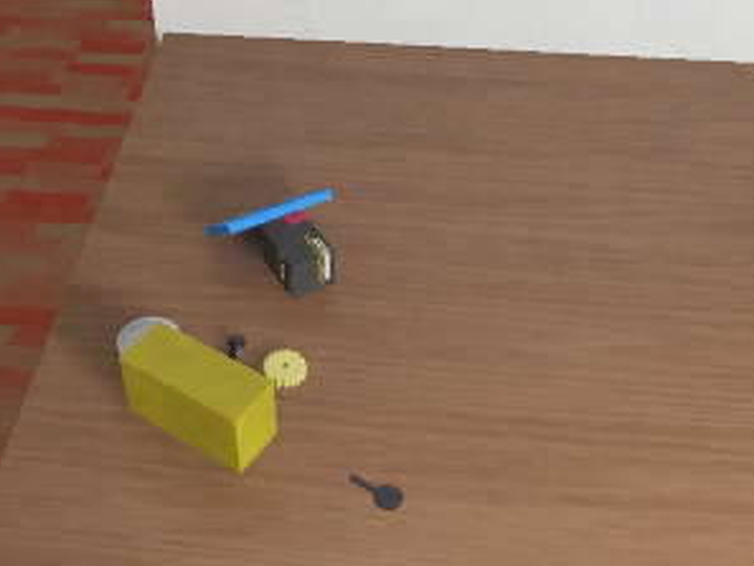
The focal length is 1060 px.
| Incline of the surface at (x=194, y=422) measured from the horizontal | 90 deg |
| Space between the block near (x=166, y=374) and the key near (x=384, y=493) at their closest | 0.080 m |
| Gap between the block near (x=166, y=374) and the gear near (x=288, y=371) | 0.043 m |
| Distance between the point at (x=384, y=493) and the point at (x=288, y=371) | 0.157 m |
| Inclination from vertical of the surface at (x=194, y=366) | 90 deg |
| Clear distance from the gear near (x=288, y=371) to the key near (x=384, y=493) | 0.114 m |
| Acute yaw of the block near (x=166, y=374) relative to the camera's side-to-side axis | 32 deg |
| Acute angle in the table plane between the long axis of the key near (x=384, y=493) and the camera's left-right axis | 33 deg |
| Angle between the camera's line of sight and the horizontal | 43 deg |
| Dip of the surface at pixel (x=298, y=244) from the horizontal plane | 1 deg |
